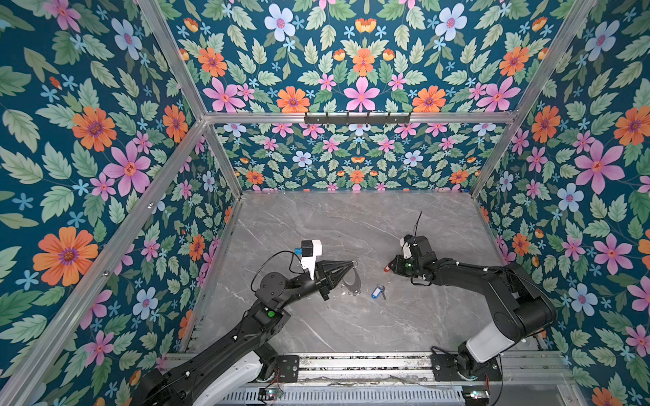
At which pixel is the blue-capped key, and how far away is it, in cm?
(377, 290), 91.5 cm
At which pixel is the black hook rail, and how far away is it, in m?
(328, 120), 0.935 m
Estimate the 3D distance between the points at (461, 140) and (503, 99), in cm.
19.7
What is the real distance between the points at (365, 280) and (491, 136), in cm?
79.1
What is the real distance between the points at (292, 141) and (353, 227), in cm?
45.7
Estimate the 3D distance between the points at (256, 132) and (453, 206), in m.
0.941
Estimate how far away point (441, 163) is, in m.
1.149
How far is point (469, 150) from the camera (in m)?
1.094
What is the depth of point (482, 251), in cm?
102.1
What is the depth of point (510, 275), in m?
0.530
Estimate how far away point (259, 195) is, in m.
1.243
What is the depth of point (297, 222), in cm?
111.6
